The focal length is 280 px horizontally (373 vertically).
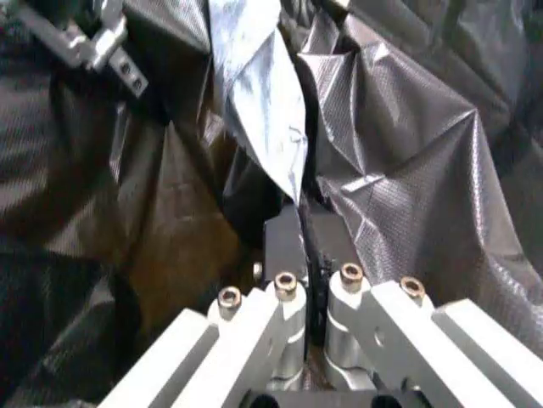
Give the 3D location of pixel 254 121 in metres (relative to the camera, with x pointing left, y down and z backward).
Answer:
(0.006, -0.028, -0.122)

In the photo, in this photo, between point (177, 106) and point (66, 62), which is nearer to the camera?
point (66, 62)

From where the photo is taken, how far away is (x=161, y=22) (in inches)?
6.41

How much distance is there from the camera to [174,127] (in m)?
0.205

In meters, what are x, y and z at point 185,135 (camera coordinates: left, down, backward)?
(0.059, -0.038, -0.198)

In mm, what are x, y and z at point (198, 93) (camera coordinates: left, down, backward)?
(46, -55, -180)

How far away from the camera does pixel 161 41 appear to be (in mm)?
168

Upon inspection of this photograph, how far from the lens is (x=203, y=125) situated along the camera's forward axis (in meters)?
0.185

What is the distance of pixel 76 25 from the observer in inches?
5.20

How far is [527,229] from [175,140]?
0.305 m

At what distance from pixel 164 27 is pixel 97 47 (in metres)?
0.041

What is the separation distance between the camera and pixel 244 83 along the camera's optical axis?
0.398ft

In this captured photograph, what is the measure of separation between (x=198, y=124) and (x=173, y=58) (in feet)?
0.111

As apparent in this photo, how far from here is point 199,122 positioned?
0.185 meters

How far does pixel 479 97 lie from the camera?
258mm

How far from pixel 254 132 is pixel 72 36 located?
95mm

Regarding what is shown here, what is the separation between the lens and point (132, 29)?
6.45 inches

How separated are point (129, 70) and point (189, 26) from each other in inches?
1.59
